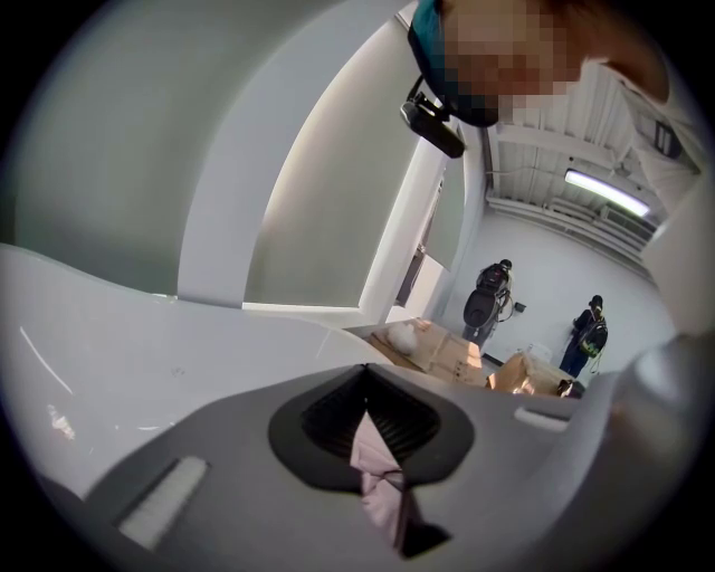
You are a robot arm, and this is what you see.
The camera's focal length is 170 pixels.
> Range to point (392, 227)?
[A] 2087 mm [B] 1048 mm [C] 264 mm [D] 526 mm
B
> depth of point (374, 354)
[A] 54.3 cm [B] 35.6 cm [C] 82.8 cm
A
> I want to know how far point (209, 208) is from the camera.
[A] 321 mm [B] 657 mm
A
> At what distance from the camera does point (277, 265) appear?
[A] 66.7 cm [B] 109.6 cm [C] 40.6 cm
A
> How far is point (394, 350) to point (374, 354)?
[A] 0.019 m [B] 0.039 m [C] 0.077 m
C
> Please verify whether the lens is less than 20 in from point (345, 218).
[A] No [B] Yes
A
